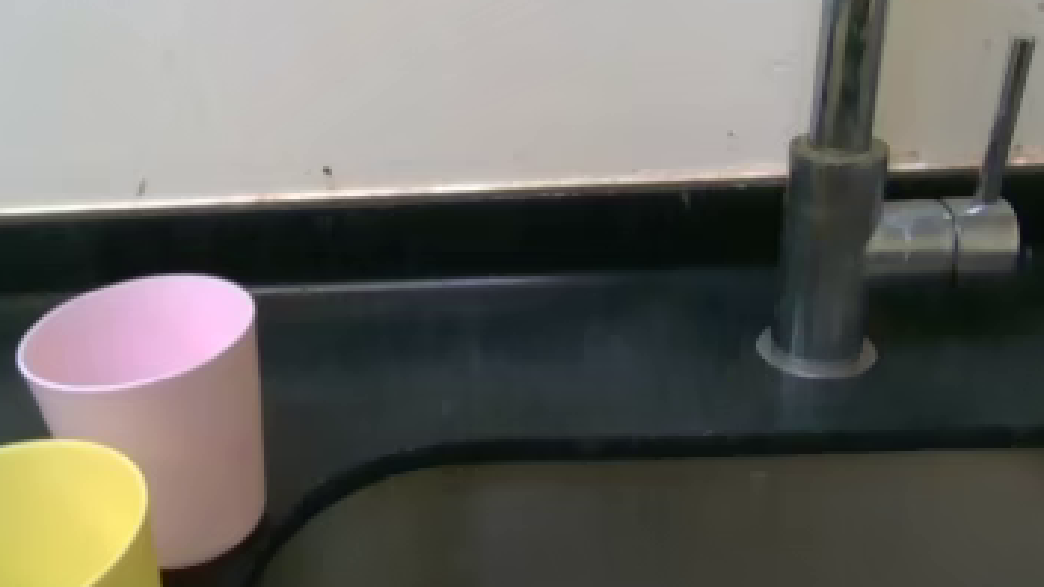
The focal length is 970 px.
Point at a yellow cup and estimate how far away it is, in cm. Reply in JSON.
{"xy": [16, 520], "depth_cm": 26.9}
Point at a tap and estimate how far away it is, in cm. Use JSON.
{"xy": [861, 238], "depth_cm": 38.3}
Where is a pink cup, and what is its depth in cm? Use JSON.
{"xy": [155, 345], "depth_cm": 34.7}
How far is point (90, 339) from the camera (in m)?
0.335
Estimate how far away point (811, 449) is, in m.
0.376
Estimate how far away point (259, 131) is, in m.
0.492
